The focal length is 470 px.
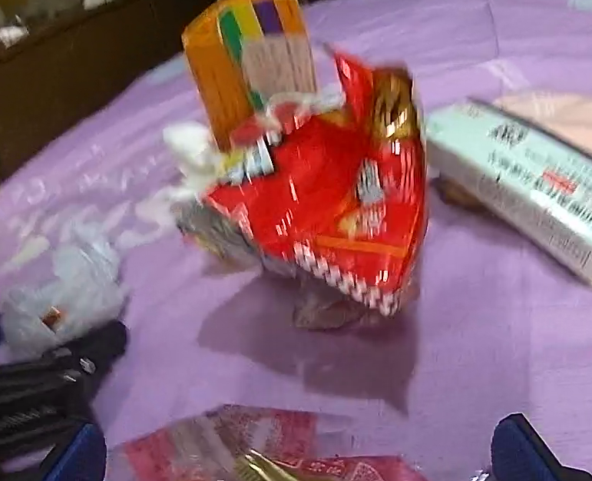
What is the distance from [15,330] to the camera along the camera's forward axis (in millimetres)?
185

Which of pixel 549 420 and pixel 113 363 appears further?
pixel 113 363

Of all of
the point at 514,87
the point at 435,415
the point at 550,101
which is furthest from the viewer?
the point at 514,87

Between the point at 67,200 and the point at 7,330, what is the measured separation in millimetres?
202

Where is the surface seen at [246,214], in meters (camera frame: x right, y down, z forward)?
(-0.016, -0.009, 0.154)

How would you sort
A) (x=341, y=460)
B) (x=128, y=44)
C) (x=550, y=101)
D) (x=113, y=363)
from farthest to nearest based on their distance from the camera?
(x=128, y=44) > (x=550, y=101) > (x=113, y=363) > (x=341, y=460)

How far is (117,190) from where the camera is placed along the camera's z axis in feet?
1.12

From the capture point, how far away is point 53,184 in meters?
0.41

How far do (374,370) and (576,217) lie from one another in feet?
0.29

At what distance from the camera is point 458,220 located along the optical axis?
19.5 cm

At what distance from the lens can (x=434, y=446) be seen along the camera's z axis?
4.73 inches

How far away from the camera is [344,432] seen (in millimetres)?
133

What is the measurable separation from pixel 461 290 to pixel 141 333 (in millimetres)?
136

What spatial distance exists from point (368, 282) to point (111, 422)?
11.3cm

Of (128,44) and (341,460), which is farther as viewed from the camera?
(128,44)

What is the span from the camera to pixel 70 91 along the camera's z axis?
67.6cm

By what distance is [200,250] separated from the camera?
0.778ft

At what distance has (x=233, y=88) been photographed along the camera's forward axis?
25.4 centimetres

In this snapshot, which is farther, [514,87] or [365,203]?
[514,87]

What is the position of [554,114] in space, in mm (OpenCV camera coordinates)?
(152, -78, 244)

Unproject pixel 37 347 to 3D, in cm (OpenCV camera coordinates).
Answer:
(-11.6, 4.5, 18.4)

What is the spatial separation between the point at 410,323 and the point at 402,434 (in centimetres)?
4.3

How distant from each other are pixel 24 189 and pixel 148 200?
0.675 feet
